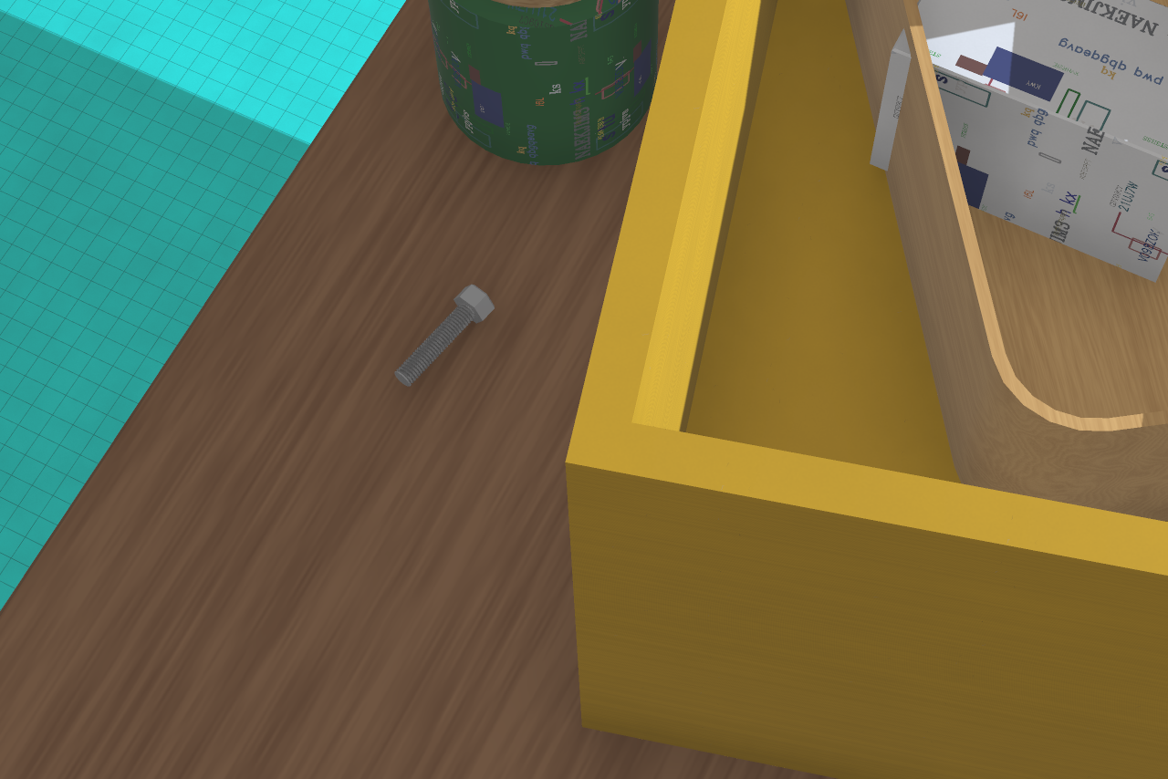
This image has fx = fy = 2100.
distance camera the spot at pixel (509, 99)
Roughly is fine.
774 mm

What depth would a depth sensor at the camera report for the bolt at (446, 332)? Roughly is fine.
775 mm

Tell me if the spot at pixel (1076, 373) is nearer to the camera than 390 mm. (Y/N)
N

